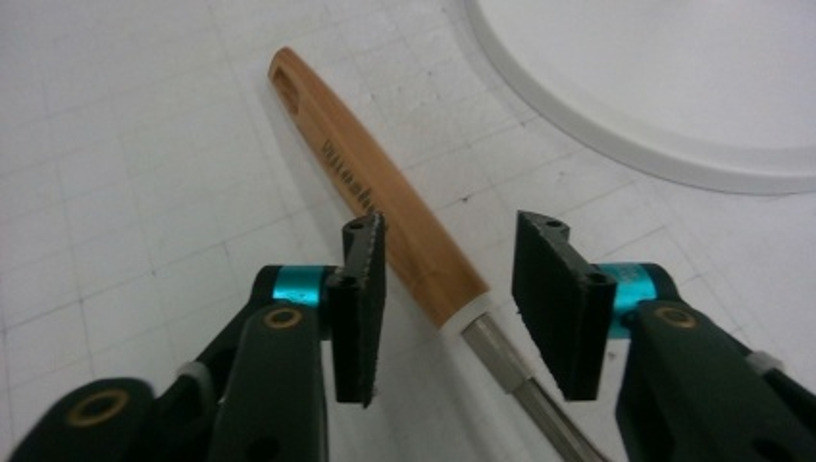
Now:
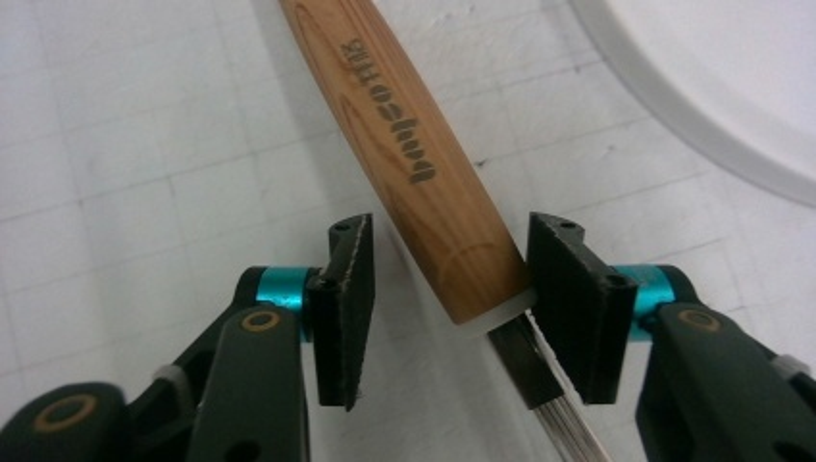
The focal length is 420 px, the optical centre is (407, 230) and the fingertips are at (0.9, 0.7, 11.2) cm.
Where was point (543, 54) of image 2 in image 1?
[496, 118]
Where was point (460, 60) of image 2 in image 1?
[436, 130]
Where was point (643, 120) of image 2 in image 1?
[580, 150]
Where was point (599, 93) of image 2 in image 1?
[543, 137]
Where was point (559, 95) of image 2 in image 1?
[513, 143]
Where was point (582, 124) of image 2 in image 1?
[535, 160]
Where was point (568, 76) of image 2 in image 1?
[517, 129]
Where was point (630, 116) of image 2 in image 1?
[569, 149]
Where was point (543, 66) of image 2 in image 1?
[497, 125]
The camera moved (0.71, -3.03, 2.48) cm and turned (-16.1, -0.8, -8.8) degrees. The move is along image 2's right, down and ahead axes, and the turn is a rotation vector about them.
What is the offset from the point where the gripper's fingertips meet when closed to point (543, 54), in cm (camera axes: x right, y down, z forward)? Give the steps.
Same point in image 1: (496, 118)
Lens distortion: small
Without the rotation = (496, 118) rotated by (16.1, 0.8, 8.8) degrees = (541, -4)
Disparity in y = -4 - 54 = -58 px
Pixels from centre = -4 - 230 = -234 px
Depth = (focal length * move down - pixels from centre * move ahead) / disparity = (420 * (-3.03) - (-234) * 2.48) / (-58) = (-1272.6 - (-580.32)) / (-58) = -692.28 / (-58) = 11.9 cm
Right of the camera = (x - centre x) * depth / focal length = (543 - 407) * 11.9 / 420 = 3.9 cm
Down from the camera = (y - centre y) * depth / focal length = (54 - 230) * 11.9 / 420 = -5.0 cm
From the fingertips = (right, down, depth) - fingertips = (3.9, -5.0, 11.9) - (0.9, 0.7, 11.2) = (3.0, -5.7, 0.7) cm
Between the fingers? no
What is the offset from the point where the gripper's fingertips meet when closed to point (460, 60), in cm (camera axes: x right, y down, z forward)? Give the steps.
Same point in image 1: (436, 130)
Lens distortion: small
Without the rotation = (436, 130) rotated by (16.1, 0.8, 8.8) degrees = (472, 0)
Disparity in y = 0 - 60 = -60 px
Pixels from centre = 0 - 230 = -230 px
Depth = (focal length * move down - pixels from centre * move ahead) / disparity = (420 * (-3.03) - (-230) * 2.48) / (-60) = (-1272.6 - (-570.4)) / (-60) = -702.2 / (-60) = 11.7 cm
Right of the camera = (x - centre x) * depth / focal length = (460 - 407) * 11.7 / 420 = 1.5 cm
Down from the camera = (y - centre y) * depth / focal length = (60 - 230) * 11.7 / 420 = -4.7 cm
From the fingertips = (right, down, depth) - fingertips = (1.5, -4.7, 11.7) - (0.9, 0.7, 11.2) = (0.6, -5.4, 0.5) cm
Between the fingers? no
